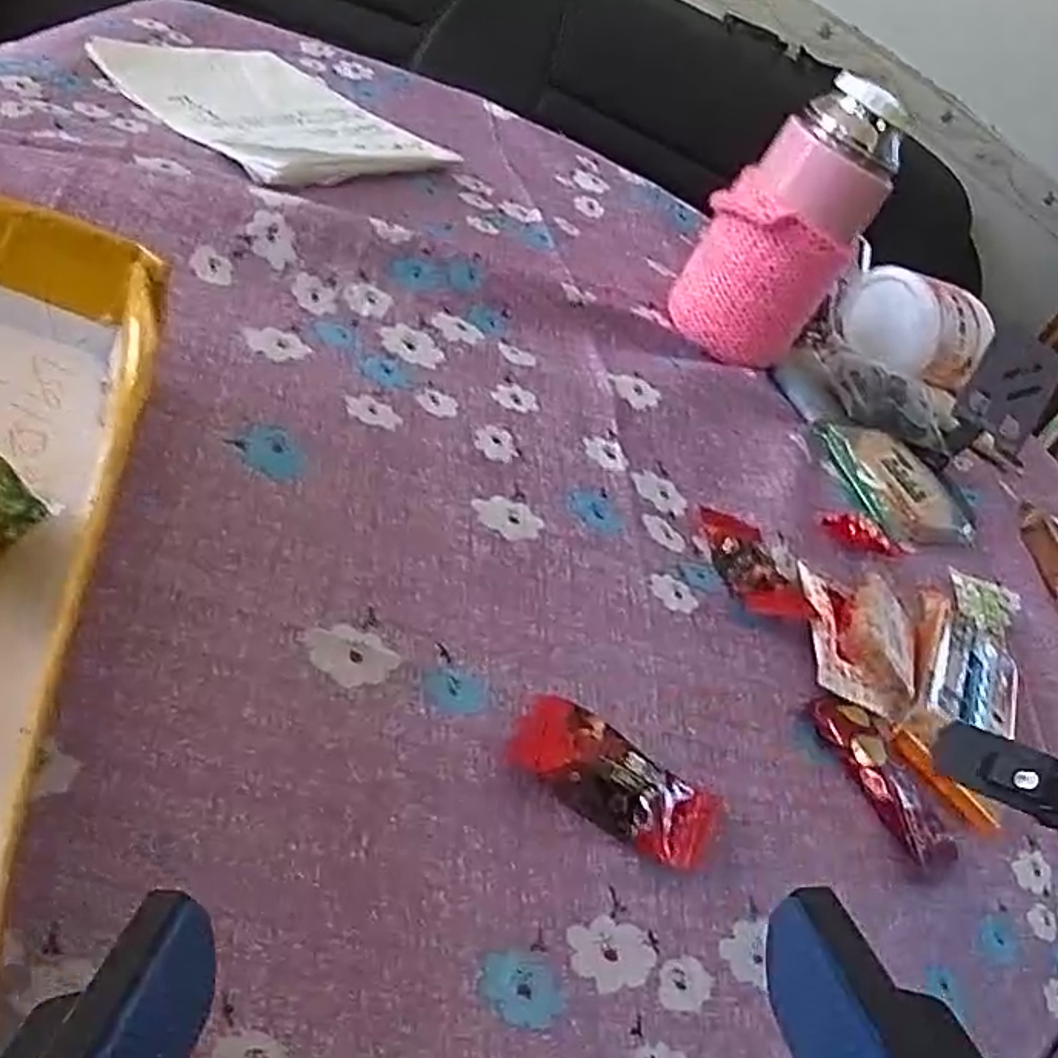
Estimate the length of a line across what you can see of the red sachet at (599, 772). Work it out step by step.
True span ≈ 6.7 cm
Edges: (521, 718), (706, 845)
Apparent span = √((706 - 521)² + (845 - 718)²) = 224 px
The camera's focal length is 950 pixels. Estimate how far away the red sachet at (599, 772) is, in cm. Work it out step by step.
Distance = focal length · true span / apparent span = 950 · 6.7 / 224 = 28.4 cm
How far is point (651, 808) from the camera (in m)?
0.265
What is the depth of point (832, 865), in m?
0.300
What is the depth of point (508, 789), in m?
0.260
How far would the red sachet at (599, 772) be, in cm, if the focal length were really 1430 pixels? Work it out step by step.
Distance = focal length · true span / apparent span = 1430 · 6.7 / 224 = 42.8 cm
